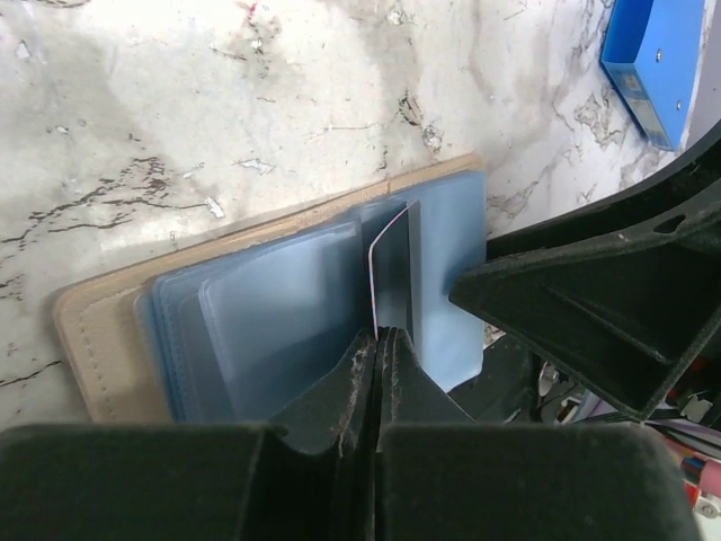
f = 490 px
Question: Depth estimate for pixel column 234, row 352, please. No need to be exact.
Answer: Around 5 inches.

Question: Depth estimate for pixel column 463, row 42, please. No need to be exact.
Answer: Around 7 inches.

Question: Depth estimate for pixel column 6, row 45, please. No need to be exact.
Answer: Around 3 inches.

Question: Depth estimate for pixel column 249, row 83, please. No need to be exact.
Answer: Around 5 inches.

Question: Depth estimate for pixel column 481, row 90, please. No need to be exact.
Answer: Around 8 inches.

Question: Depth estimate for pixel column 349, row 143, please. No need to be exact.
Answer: Around 6 inches.

